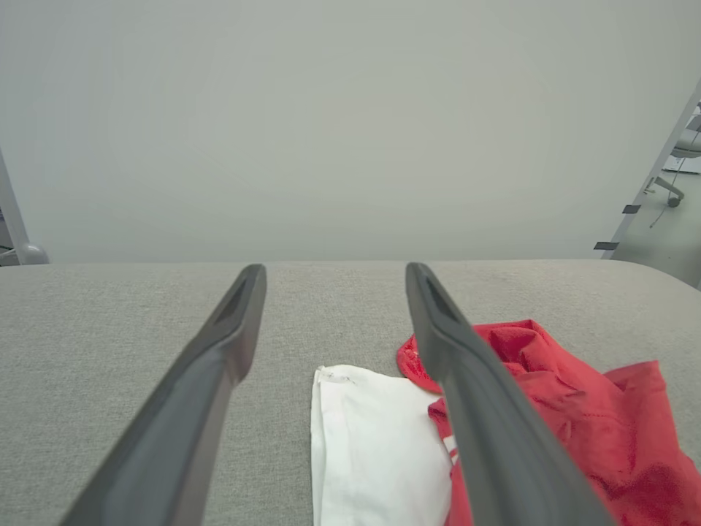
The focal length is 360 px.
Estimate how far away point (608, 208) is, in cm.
74.4
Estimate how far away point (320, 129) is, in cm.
56.7
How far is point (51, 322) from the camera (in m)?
0.30
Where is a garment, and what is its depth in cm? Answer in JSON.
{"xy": [382, 483], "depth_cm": 21.1}
